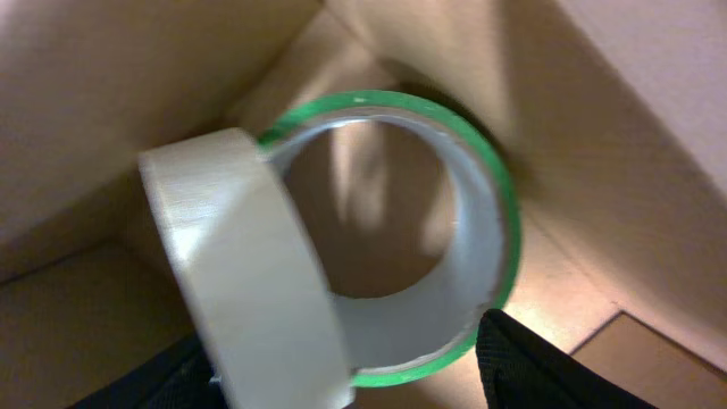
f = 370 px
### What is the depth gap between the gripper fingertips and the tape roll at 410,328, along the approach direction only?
3.3 centimetres.

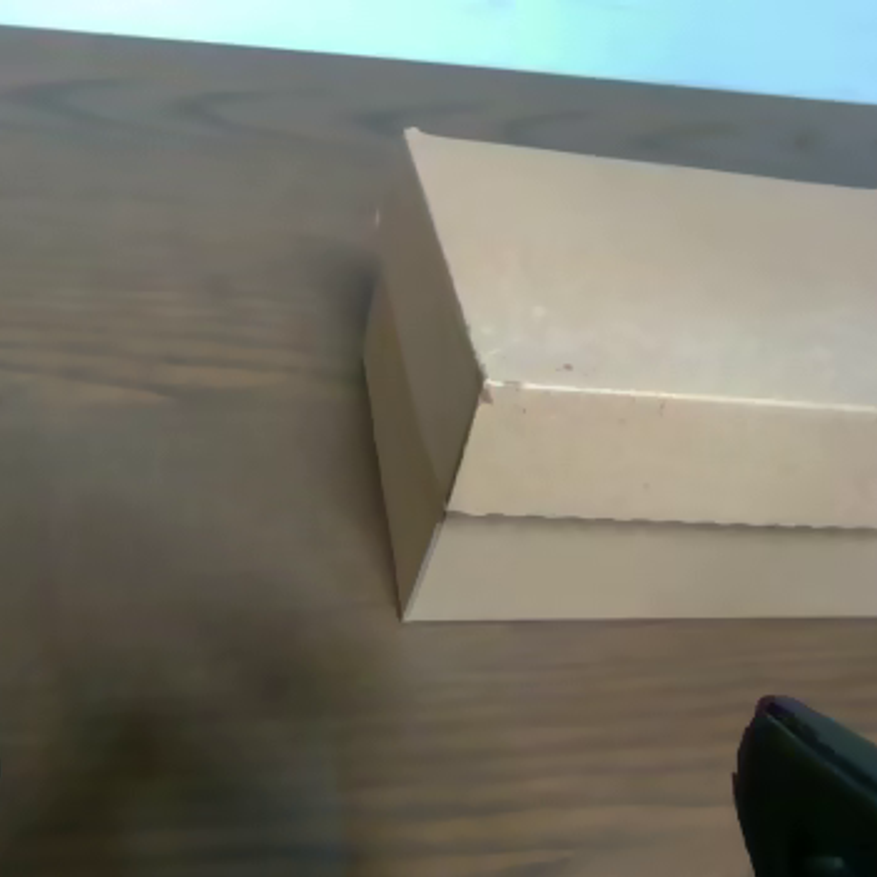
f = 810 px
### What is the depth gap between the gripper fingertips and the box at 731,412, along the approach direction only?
10.9 centimetres.

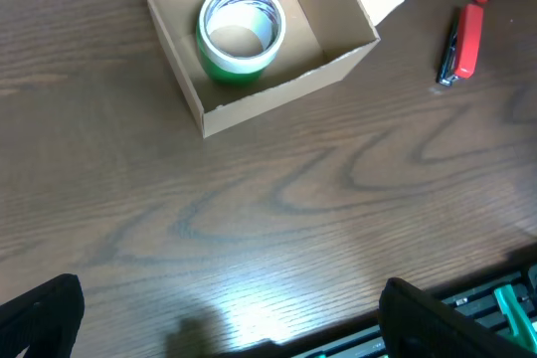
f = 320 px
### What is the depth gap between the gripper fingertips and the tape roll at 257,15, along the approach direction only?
33.8 centimetres.

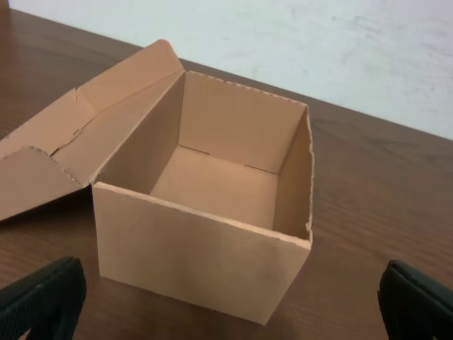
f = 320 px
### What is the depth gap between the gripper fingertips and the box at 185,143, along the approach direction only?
29.1 centimetres.

